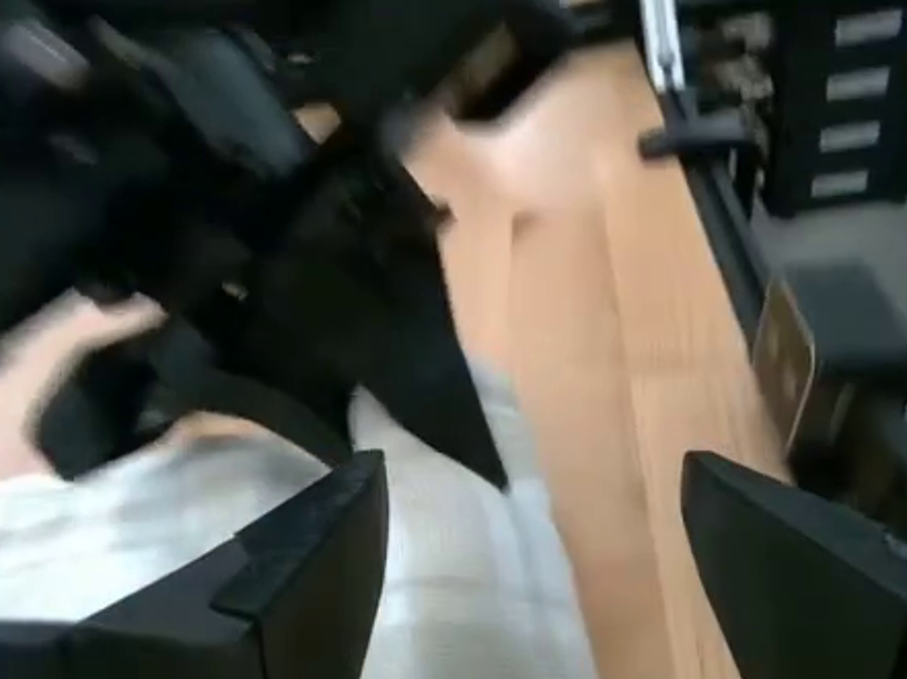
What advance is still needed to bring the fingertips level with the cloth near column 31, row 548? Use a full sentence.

The approach depth from the fingertips to the cloth near column 31, row 548 is about 4.6 in.

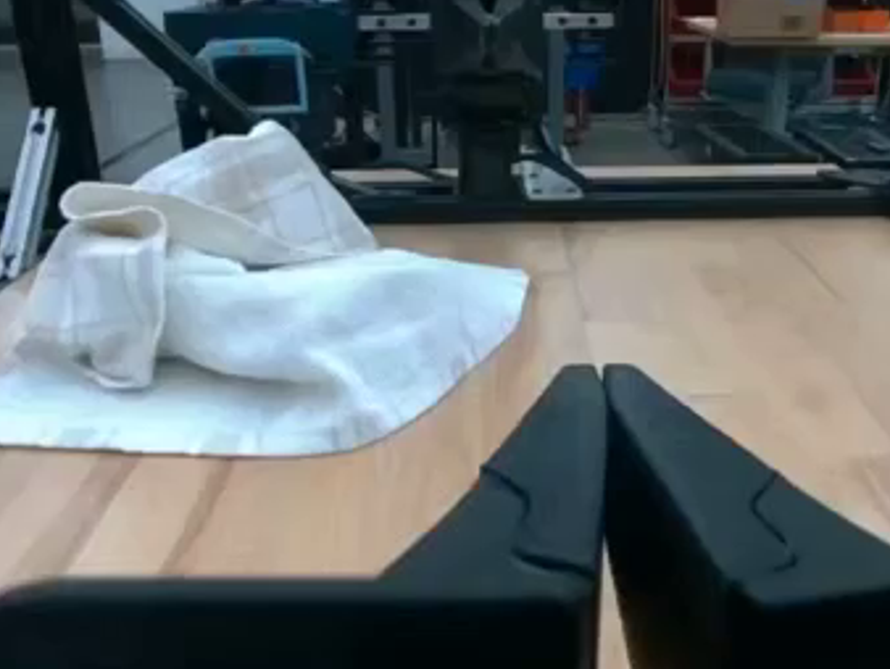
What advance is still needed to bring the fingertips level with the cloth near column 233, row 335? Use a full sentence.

The approach depth from the fingertips to the cloth near column 233, row 335 is about 12.5 in.

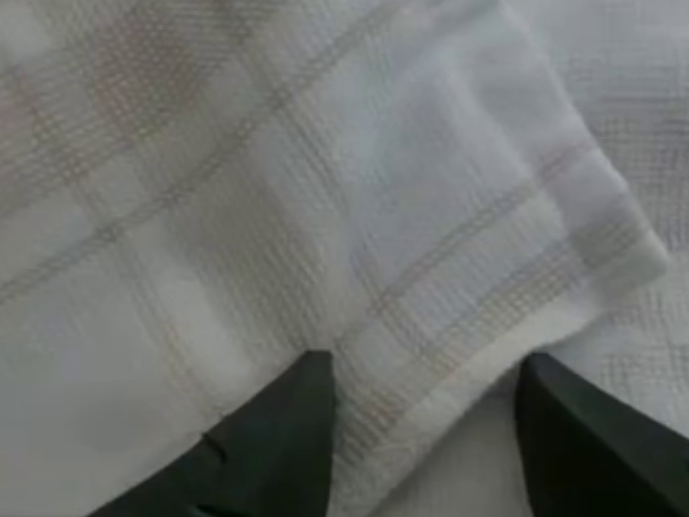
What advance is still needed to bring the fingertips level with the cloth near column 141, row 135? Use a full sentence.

The approach depth from the fingertips to the cloth near column 141, row 135 is about 1.2 in.

